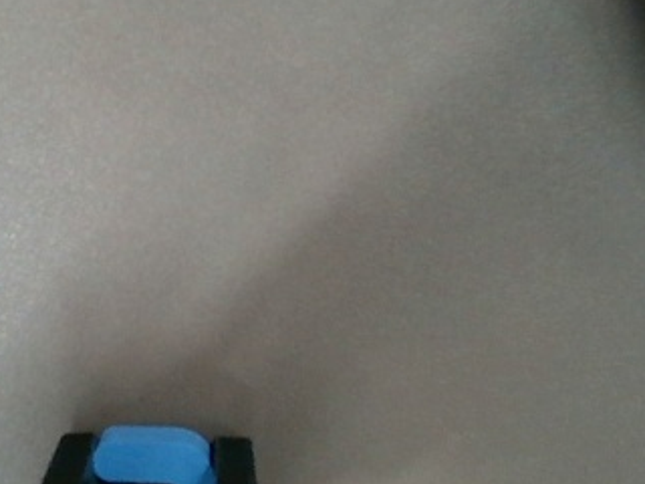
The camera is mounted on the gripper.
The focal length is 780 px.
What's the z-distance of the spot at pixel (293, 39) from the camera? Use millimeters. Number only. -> 146
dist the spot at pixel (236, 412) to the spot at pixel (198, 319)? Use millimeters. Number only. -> 21
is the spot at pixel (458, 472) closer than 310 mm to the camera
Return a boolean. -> True
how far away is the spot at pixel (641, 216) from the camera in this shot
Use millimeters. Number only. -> 160
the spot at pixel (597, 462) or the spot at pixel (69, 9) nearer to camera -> spot at pixel (69, 9)
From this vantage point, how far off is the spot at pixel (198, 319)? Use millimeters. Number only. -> 153
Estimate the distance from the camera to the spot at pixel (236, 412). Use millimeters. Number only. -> 158
